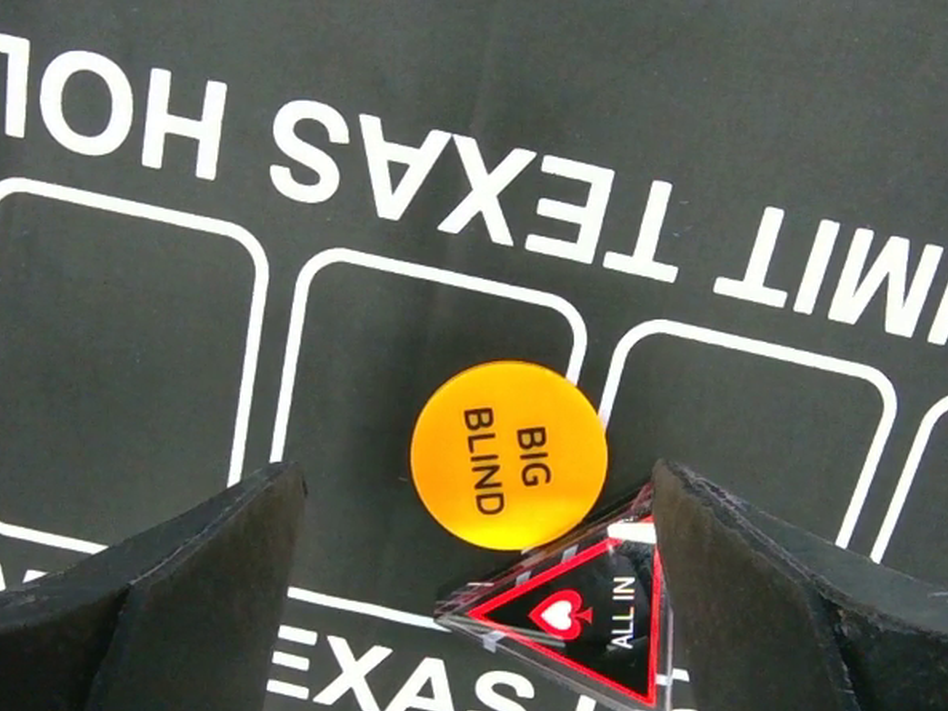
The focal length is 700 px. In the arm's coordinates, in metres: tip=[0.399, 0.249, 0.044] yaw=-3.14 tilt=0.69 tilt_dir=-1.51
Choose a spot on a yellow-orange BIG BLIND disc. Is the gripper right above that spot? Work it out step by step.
Yellow-orange BIG BLIND disc: pixel (509, 435)
Where the gripper would land: (478, 484)
Gap right in the image ≈ 0.007 m
Gap up in the image ≈ 0.013 m
Image right, in the arm's axes = (cos(yaw), sin(yaw)) = (cos(-3.14), sin(-3.14)) = (-1.000, -0.002)
Image up, in the arm's axes = (-sin(yaw), cos(yaw)) = (0.002, -1.000)
Move = gap right × image right + gap up × image up = 0.007 × (-1.000, -0.002) + 0.013 × (0.002, -1.000) = (-0.007, -0.013) m
Target = tip + move = (0.399, 0.249) + (-0.007, -0.013) = (0.392, 0.236) m
Length of the move = √((-0.007)² + (-0.013)²) = 0.015 m
Lined up (within 0.02 m)? 0.015 < 0.02, so yes
